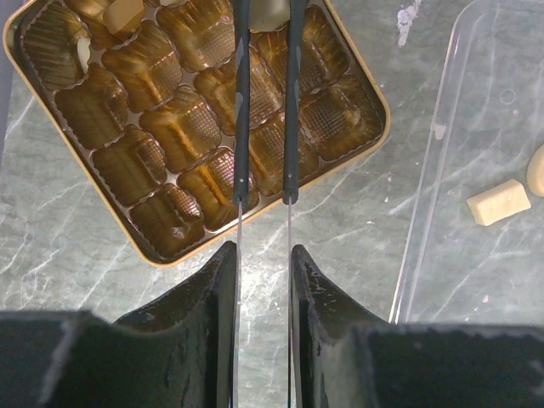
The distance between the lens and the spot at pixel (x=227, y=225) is 0.235 m.
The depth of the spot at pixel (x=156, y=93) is 0.267 m.
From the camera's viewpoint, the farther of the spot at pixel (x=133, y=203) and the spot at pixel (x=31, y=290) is the spot at pixel (x=31, y=290).
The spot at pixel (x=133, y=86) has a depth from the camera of 0.261 m.
